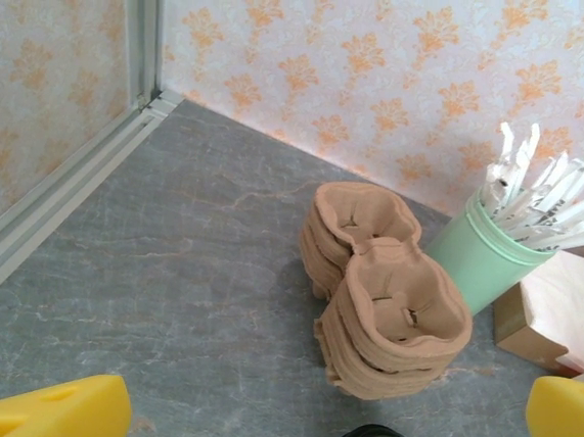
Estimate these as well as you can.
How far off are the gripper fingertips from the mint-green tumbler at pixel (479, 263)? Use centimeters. 37.3
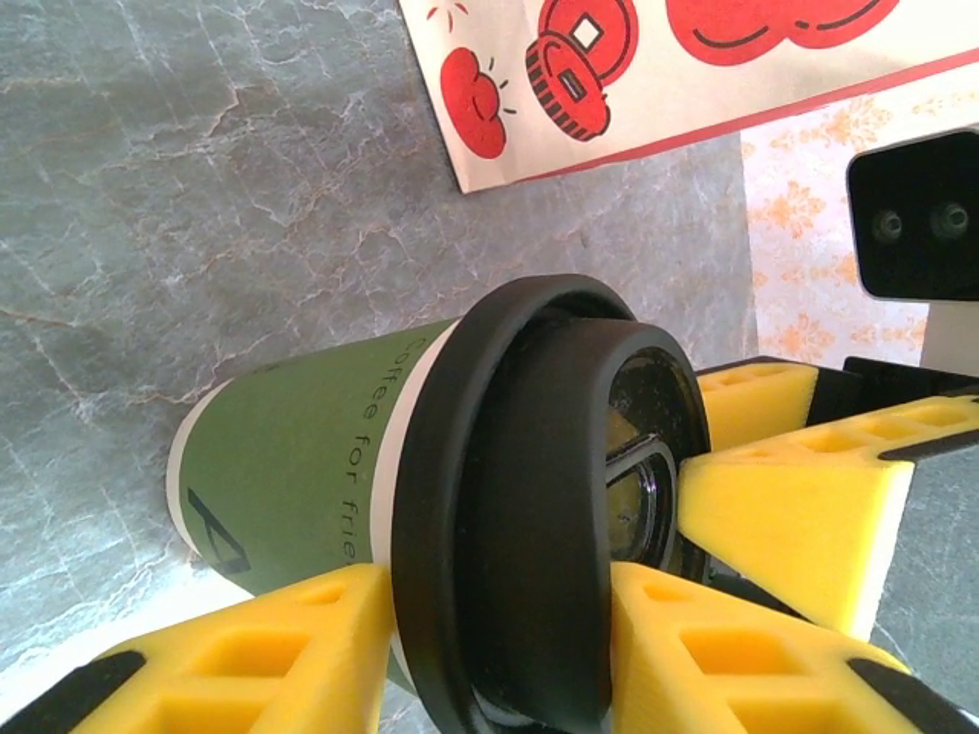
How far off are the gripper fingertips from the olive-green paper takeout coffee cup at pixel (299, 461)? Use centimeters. 4.2
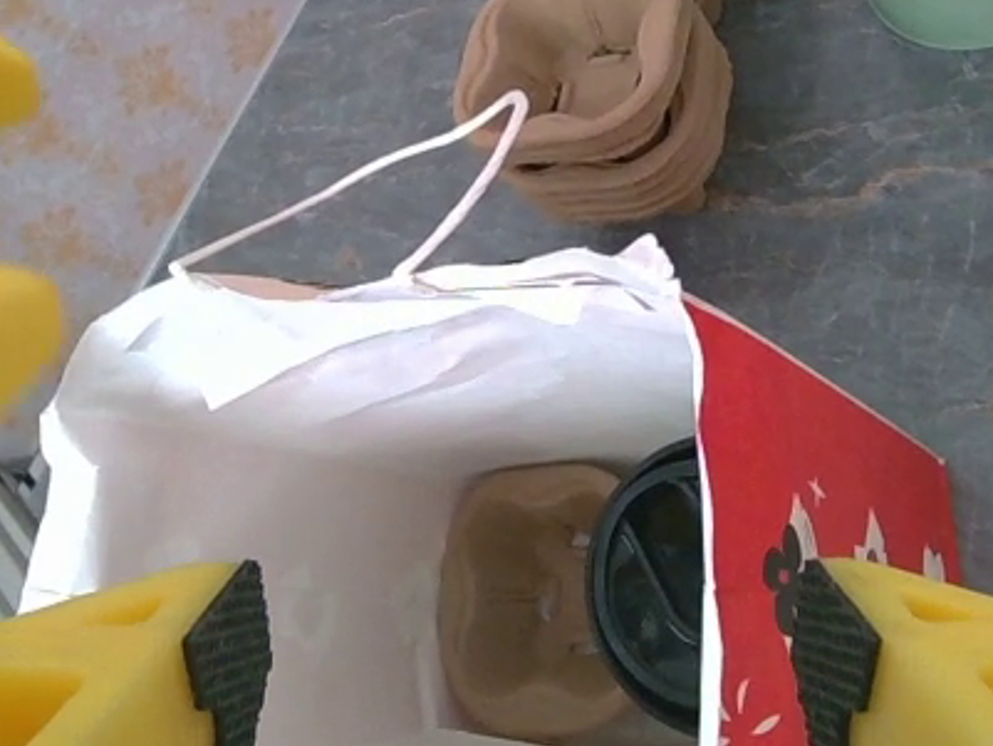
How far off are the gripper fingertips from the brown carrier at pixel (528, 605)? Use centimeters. 35.5
